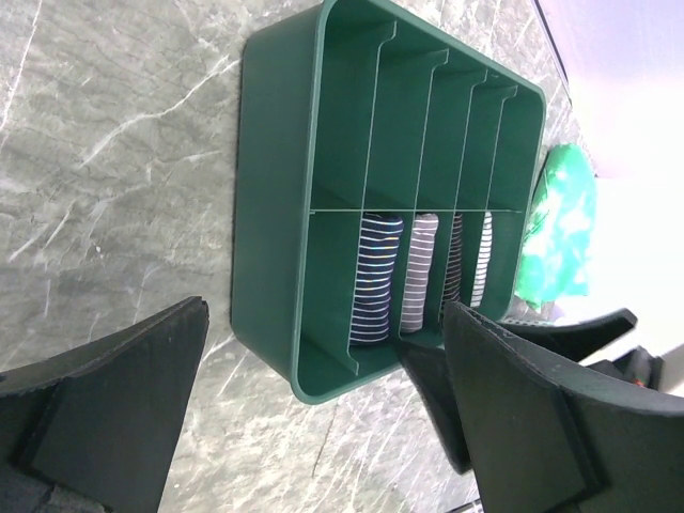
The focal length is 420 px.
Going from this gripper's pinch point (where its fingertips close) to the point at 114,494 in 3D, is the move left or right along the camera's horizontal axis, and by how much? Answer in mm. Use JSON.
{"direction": "left", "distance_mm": 43}

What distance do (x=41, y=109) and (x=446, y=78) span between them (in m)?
0.283

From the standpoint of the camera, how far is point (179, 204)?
0.256m

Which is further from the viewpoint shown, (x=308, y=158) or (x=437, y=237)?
(x=437, y=237)

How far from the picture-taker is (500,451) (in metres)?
0.096

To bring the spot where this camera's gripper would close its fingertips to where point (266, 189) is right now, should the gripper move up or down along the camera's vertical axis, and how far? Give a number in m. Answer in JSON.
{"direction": "up", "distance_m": 0.058}

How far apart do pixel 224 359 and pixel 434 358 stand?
0.494 feet

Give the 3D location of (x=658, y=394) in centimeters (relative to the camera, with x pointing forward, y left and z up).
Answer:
(7.3, -5.6, -2.4)

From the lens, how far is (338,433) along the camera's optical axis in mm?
422

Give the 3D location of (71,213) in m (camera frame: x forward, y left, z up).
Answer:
(0.216, 0.140, 0.024)

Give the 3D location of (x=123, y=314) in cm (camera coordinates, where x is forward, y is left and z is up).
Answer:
(24.6, 12.8, -3.3)

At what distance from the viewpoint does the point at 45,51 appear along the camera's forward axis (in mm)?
194

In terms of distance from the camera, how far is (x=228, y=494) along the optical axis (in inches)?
13.15

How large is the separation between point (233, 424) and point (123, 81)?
0.248 metres

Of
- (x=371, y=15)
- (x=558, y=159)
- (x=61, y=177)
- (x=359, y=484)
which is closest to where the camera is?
(x=61, y=177)

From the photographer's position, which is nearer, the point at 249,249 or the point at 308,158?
the point at 308,158

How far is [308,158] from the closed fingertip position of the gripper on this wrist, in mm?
92

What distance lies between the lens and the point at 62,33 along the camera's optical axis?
0.197 m

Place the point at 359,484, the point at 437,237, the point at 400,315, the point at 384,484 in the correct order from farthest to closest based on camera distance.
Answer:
the point at 384,484
the point at 359,484
the point at 437,237
the point at 400,315

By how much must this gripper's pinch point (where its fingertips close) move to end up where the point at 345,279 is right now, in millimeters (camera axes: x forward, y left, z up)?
(135, -9, 4)

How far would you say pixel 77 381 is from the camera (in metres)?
0.077

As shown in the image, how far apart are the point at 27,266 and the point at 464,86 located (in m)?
0.321

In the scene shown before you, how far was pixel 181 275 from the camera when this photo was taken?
267mm

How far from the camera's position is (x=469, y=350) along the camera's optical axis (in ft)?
0.393

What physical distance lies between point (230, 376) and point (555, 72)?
2.046 ft

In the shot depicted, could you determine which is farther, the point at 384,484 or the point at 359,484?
the point at 384,484
